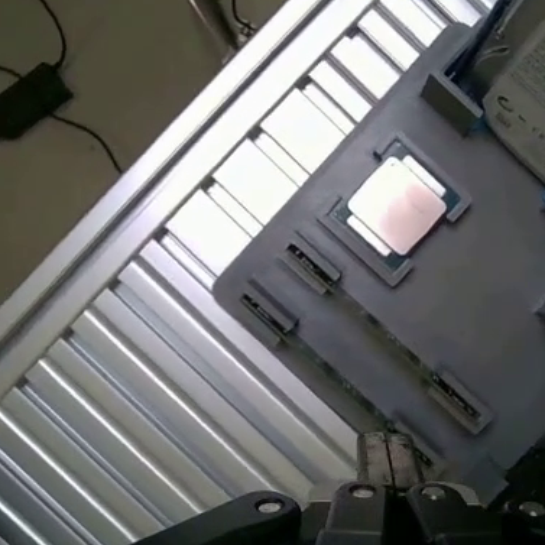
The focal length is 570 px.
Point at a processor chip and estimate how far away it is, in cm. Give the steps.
Position in the image: (399, 203)
Edge pixels: (368, 180), (425, 233)
Apparent size = √((425 - 368)² + (233 - 180)²) = 78 px
Actual size ≈ 4.2 cm
Depth = focal length · actual size / apparent size = 570 · 4.2 / 78 = 30.7 cm
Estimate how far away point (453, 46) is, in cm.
31.4
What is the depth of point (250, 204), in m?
0.33
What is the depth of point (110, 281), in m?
0.33
